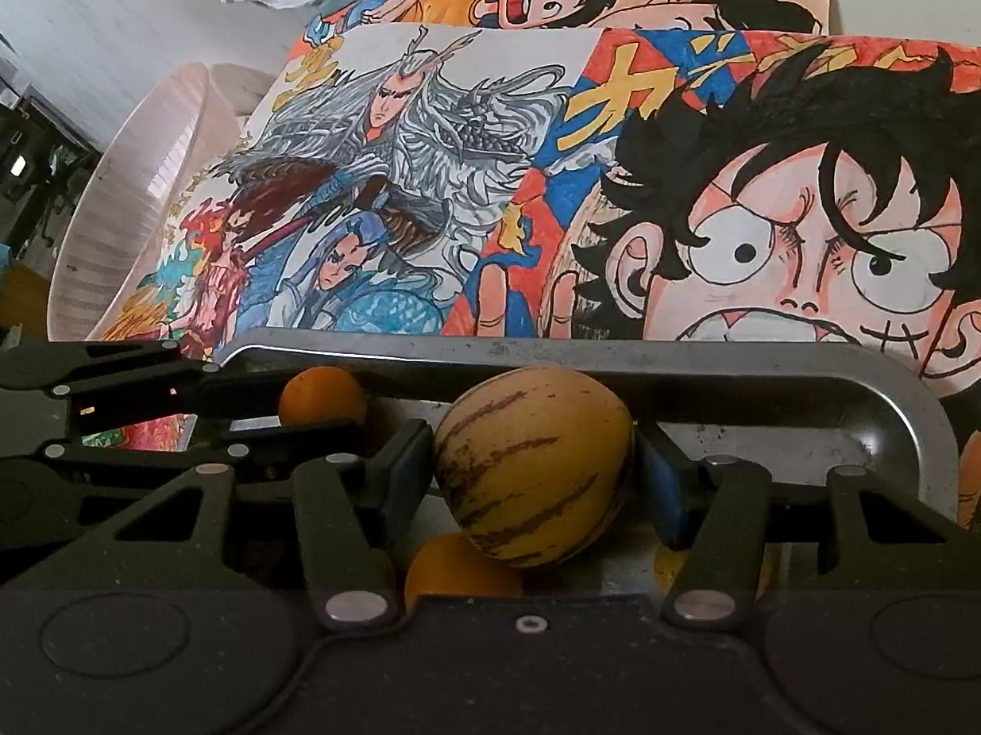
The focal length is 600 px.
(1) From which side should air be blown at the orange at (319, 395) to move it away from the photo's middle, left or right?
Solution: right
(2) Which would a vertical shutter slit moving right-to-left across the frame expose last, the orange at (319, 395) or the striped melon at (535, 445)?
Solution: the orange
